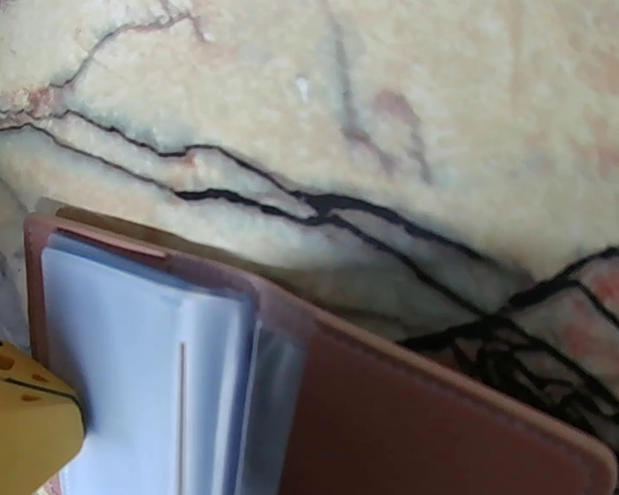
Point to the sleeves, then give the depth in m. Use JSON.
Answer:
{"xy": [133, 456], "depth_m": 0.132}

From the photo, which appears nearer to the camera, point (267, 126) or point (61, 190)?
point (267, 126)

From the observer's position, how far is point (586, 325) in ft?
0.278

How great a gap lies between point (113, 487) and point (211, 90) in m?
0.106

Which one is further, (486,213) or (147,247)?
(147,247)

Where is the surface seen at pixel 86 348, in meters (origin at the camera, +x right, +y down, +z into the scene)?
(-0.056, 0.025, 0.137)

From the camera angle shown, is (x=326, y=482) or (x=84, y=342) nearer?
(x=326, y=482)

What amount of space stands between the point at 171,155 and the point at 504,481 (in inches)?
3.77

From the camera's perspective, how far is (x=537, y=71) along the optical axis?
83 millimetres

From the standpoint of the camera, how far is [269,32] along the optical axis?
10.8 cm

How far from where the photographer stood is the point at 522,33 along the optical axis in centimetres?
8.3

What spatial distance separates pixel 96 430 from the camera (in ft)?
0.463

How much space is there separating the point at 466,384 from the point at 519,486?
1.8 centimetres

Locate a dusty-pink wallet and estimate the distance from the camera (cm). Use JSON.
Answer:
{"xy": [417, 441], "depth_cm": 8.9}

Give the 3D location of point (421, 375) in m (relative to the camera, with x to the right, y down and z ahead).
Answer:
(0.018, 0.020, 0.089)

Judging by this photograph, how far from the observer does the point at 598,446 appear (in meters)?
0.072

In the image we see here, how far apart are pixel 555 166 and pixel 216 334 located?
7.2 cm

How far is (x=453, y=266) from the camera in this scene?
9.6 cm

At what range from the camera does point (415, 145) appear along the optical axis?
97mm
